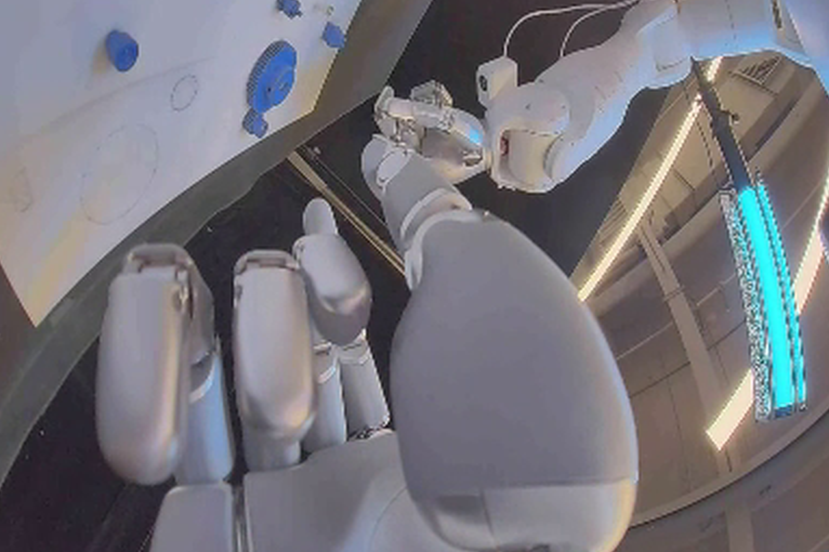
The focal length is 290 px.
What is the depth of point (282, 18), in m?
0.212
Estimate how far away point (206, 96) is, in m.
0.185
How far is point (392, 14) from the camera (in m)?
0.455
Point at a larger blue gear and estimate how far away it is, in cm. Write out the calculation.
Pixel: (273, 74)
Endpoints: (256, 111), (289, 43)
Size in pixels = √((289 − 256)² + (111 − 43)²) = 76 px
True size ≈ 6.0 cm
Distance from the camera = focal length × true size / size in pixels = 290 × 6.0 / 76 = 22.9 cm
